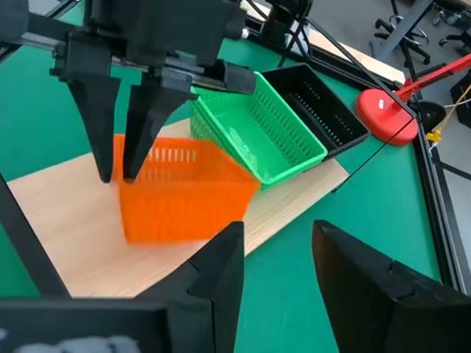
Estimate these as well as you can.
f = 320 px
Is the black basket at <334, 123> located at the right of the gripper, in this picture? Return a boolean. true
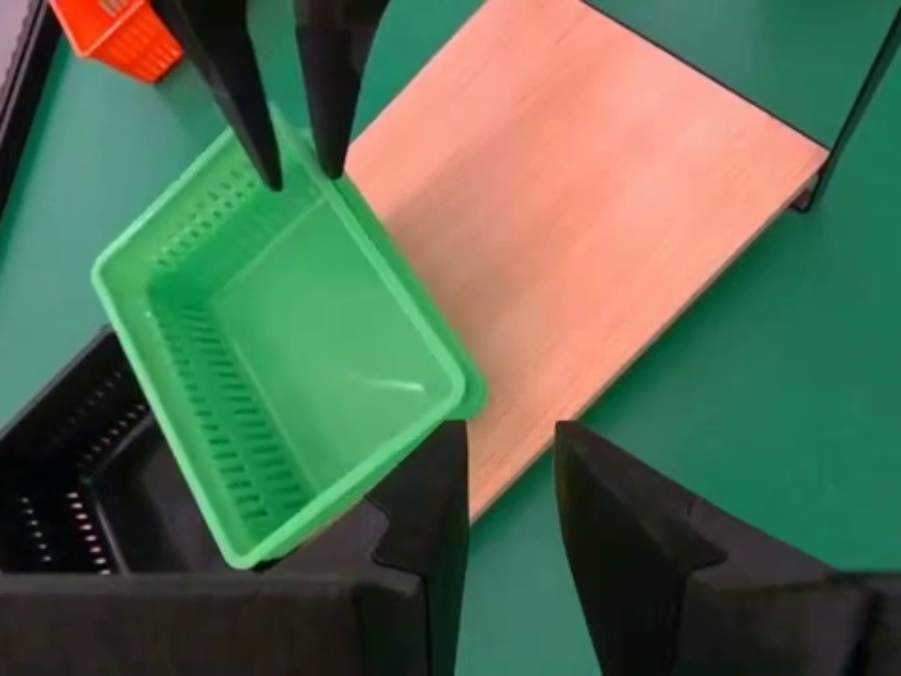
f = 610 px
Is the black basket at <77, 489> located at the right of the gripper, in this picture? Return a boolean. false
